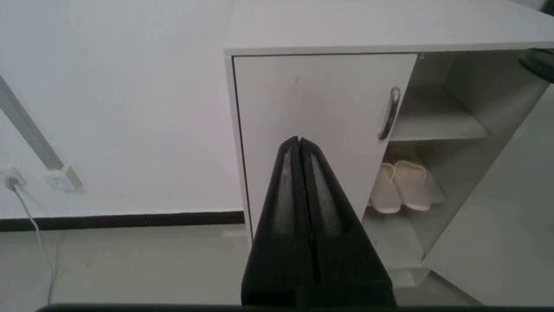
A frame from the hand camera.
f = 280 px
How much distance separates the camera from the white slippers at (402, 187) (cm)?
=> 80 cm.
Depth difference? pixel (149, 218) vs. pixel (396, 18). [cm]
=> 63 cm.
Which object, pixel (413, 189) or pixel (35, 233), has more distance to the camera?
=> Pixel (35, 233).
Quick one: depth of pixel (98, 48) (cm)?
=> 68 cm.
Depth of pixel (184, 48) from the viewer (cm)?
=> 68 cm.
